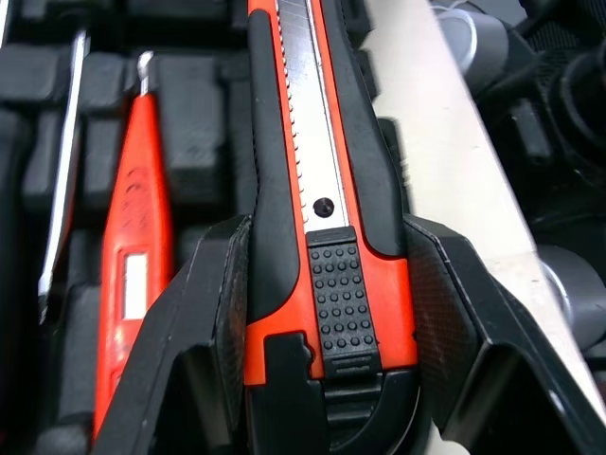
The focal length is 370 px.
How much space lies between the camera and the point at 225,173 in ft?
0.387

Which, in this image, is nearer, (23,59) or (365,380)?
(365,380)

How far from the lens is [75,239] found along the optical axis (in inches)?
4.19

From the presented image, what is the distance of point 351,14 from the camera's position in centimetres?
13.9

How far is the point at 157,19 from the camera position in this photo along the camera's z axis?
0.136 meters

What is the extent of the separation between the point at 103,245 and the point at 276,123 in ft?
0.190

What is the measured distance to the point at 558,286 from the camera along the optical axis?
0.263 meters

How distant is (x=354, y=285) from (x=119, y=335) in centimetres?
6.0

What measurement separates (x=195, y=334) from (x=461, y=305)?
0.043 metres

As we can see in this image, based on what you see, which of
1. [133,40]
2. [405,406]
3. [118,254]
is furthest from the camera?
[133,40]

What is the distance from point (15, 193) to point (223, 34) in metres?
0.090

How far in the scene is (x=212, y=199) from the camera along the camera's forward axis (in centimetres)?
11.5

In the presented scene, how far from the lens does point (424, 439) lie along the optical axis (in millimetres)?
75

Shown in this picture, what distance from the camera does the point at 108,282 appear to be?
0.097 metres

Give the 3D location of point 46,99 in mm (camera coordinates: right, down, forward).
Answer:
(-78, -39, 112)

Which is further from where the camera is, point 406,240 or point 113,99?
point 113,99

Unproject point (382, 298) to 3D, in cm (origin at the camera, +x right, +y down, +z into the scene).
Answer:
(1.7, 1.5, 8.0)

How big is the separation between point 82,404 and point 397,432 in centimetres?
7.5

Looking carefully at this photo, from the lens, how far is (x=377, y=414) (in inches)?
2.89

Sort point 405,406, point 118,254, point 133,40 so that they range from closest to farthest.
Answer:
point 405,406 < point 118,254 < point 133,40

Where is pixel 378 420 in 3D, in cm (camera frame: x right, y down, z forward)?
(1.5, 3.8, 7.3)
